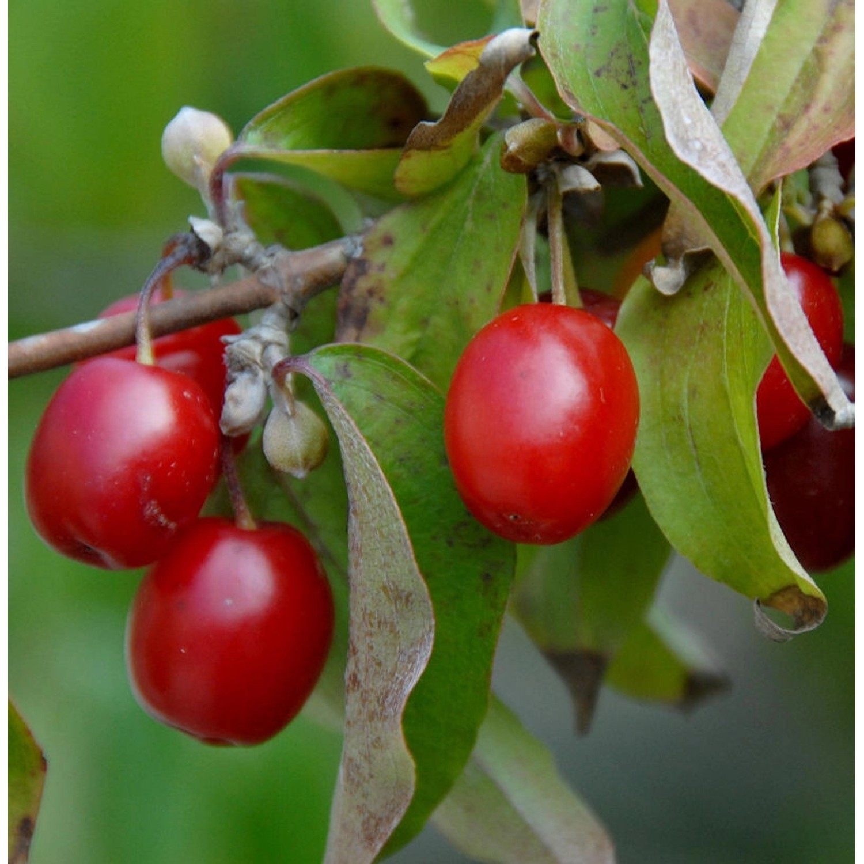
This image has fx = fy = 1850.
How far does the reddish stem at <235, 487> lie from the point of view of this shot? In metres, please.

0.130 metres

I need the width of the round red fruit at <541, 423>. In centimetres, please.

1.2 centimetres

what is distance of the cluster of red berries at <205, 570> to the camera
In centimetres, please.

12.7 centimetres

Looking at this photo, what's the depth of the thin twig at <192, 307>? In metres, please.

0.128 metres

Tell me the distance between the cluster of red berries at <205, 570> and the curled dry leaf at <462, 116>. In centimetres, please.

3.5 centimetres

